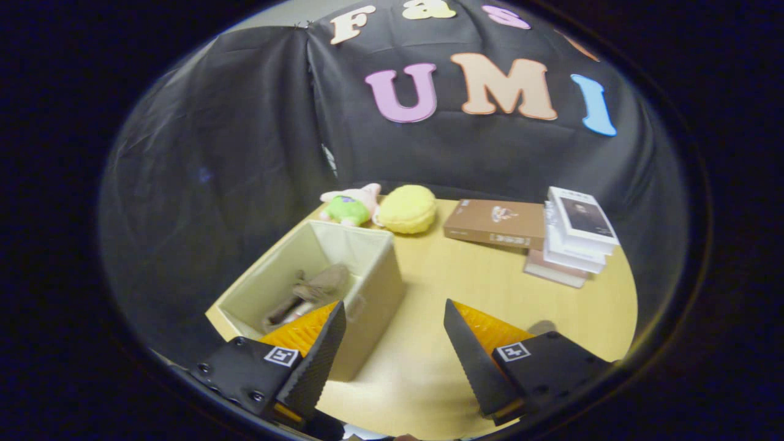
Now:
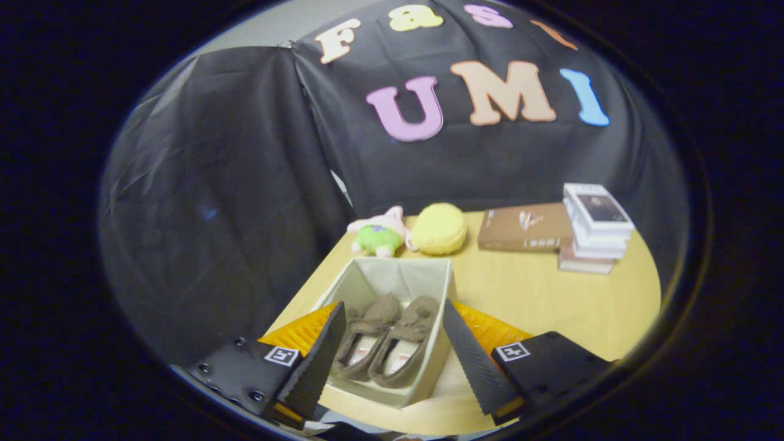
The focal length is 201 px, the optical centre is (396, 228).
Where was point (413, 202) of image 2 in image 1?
[394, 182]
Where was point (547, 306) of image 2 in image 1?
[501, 306]
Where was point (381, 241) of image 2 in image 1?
[348, 212]
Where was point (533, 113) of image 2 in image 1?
[532, 110]
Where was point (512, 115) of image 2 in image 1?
[508, 109]
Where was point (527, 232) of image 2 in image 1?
[497, 226]
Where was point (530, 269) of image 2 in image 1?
[491, 263]
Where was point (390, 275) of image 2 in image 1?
[339, 242]
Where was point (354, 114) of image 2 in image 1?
[352, 93]
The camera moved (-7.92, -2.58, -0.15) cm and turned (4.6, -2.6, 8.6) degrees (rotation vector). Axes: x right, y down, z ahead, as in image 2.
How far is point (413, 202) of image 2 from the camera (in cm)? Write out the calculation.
Same point in image 1: (394, 182)
Lens distortion: small
Without the rotation = (394, 182) rotated by (-4.6, 2.6, -8.6) degrees = (397, 199)
Disparity in x = 397 - 413 = -16 px
Pixels from centre = 397 - 396 = 1 px
Depth = (focal length × move right - pixels from centre × move ahead) / disparity = (201 × (-7.92) - 1 × (-0.15)) / (-16) = (-1591.92 - (-0.15)) / (-16) = -1591.77 / (-16) = 99.5 cm
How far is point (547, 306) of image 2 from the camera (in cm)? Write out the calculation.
Same point in image 1: (501, 306)
Lens distortion: too large to triangulate
Estimated depth ≈ 31.2 cm
